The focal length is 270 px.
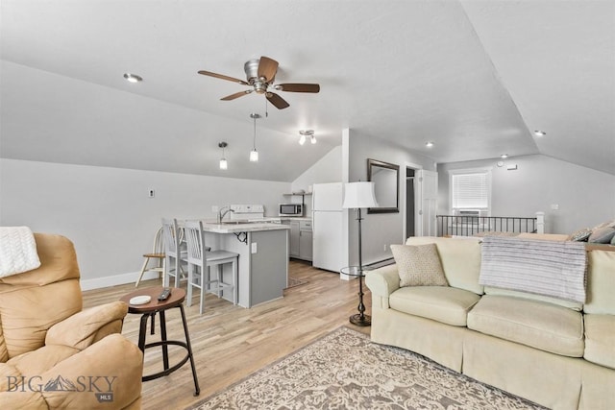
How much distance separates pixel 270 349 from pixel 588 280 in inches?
97.8

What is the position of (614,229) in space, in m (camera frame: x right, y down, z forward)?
(3.10, 0.24, 2.75)

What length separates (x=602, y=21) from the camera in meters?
1.44

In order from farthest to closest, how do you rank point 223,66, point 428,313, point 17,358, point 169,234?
1. point 169,234
2. point 223,66
3. point 428,313
4. point 17,358

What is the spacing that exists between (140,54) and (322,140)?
142 inches

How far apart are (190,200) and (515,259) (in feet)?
15.8

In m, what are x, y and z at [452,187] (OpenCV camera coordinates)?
(4.07, -0.49, 7.67)

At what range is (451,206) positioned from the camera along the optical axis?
7.66m

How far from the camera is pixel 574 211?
5.91m

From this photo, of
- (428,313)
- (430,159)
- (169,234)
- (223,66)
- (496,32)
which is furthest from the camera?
(430,159)

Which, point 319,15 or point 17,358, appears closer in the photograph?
point 17,358

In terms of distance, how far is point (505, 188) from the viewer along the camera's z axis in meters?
6.77

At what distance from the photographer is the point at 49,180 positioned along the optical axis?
12.2 ft

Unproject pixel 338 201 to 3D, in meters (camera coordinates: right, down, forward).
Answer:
(0.55, -0.07, 4.81)

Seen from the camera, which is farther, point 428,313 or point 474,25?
point 428,313

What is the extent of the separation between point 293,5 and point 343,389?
2.54 m

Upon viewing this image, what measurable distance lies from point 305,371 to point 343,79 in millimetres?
2689

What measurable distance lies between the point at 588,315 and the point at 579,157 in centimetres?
453

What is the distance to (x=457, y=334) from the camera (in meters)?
2.00

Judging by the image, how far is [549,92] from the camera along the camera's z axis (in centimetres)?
245

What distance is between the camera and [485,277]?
2.30 m

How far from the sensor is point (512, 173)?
667 centimetres

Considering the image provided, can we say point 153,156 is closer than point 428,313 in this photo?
No
